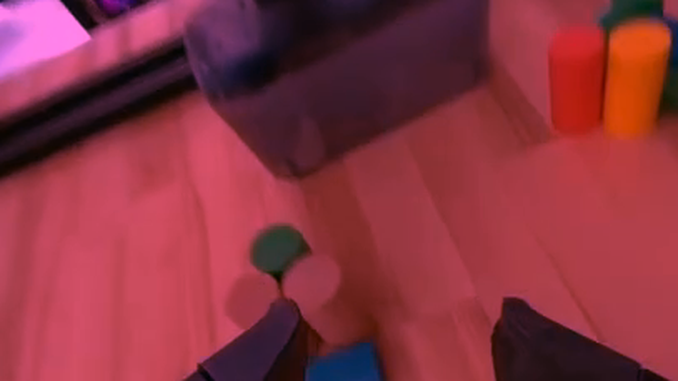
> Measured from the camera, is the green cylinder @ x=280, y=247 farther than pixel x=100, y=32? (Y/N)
N
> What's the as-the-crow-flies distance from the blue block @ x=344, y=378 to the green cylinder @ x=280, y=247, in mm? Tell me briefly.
approx 79 millimeters
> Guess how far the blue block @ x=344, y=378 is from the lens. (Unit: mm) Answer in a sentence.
That's 270 millimeters.
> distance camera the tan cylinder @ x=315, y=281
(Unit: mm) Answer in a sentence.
The camera is 274 millimeters from the tan cylinder @ x=315, y=281.
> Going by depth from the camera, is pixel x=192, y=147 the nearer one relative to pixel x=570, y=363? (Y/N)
N
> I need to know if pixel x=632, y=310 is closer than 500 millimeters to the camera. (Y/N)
Y
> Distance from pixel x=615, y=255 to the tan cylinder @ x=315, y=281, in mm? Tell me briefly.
Looks like 157 millimeters.
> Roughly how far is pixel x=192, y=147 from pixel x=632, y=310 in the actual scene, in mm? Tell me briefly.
Roughly 341 millimeters in a straight line.
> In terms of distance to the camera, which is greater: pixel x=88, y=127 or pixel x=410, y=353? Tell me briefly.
pixel x=88, y=127
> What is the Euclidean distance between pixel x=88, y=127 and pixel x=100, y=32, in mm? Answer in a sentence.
I'd say 170 millimeters.
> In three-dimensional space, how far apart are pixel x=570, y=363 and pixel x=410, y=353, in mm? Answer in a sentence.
The distance is about 216 millimeters.
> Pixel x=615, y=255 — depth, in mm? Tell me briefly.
About 277 millimeters from the camera.
